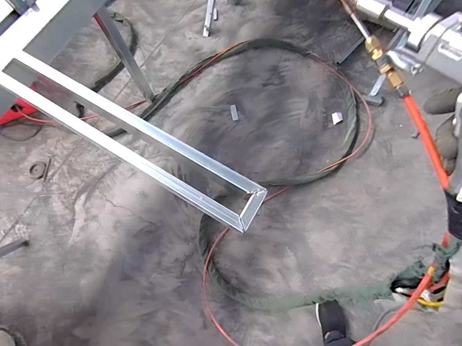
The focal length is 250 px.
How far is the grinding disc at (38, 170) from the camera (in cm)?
131.6
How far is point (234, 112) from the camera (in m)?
1.403
